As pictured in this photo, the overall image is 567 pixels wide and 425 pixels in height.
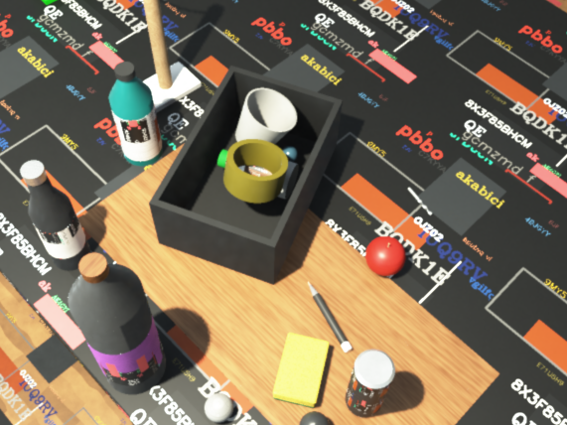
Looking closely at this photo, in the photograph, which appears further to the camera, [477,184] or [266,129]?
[477,184]

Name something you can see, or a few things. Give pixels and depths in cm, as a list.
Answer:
- bottle (135, 116): 114.0 cm
- marker (331, 320): 108.9 cm
- ball (218, 407): 98.9 cm

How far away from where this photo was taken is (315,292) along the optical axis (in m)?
1.11

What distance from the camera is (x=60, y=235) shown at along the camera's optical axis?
3.452 ft

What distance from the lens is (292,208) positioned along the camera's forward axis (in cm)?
106.8

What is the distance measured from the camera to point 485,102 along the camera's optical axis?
4.415 ft

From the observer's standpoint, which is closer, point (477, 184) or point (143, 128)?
point (143, 128)

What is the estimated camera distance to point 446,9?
4.853 feet

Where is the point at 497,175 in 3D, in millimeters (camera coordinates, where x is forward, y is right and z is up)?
(1257, 377, 65)

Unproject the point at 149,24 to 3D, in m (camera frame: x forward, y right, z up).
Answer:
(1.192, -0.221, 0.311)

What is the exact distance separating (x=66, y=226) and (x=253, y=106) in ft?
1.17

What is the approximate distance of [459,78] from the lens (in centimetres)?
137.6

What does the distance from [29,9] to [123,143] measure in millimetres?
446

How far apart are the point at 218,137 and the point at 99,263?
1.638ft

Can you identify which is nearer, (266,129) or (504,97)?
(266,129)

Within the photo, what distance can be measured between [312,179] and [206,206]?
18.8 cm

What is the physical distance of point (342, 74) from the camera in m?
1.38

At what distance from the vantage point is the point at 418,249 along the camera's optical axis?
1.17 metres
